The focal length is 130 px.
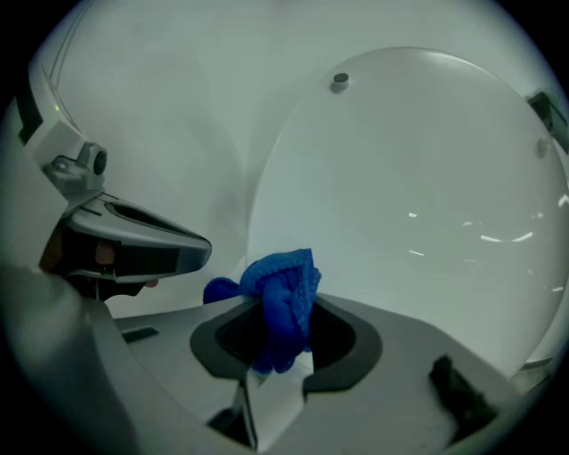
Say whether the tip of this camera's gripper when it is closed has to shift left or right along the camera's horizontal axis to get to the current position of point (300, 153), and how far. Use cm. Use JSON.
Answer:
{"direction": "right", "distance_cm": 4.9}

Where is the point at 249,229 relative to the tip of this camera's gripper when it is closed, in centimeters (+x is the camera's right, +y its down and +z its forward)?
(-16.1, -3.9, 48.0)

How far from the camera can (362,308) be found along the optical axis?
67mm

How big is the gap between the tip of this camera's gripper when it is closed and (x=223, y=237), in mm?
519

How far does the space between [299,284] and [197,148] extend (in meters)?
0.51

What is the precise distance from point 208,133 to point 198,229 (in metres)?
0.35

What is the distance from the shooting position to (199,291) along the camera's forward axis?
499 millimetres

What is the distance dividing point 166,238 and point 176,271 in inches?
1.08

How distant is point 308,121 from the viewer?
1.192ft

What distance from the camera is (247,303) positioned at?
0.08m

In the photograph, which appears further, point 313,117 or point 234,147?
point 234,147

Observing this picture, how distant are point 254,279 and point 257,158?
1.714 feet

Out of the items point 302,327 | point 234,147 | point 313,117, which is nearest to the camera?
point 302,327

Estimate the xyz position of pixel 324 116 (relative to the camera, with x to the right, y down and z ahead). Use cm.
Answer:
(11.3, -33.4, 33.3)

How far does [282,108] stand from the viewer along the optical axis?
0.40m

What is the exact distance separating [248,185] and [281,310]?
560mm

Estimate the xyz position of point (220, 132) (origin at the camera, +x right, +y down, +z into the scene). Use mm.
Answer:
(-242, -344, 404)

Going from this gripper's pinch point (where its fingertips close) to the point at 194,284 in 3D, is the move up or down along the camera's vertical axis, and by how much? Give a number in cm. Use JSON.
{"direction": "down", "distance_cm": 19.2}

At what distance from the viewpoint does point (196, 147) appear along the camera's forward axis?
35.5 cm

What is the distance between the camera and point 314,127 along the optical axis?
0.36m

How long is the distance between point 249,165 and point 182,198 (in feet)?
0.97

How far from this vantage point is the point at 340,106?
293 mm

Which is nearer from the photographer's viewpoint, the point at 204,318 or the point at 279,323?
the point at 204,318

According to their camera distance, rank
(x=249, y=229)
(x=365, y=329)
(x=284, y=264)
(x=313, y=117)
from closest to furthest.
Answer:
(x=365, y=329), (x=284, y=264), (x=313, y=117), (x=249, y=229)

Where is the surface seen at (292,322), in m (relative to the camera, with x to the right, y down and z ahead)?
(0.004, 0.062, 0.076)

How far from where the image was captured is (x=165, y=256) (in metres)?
0.07

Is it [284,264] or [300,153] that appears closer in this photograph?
[284,264]
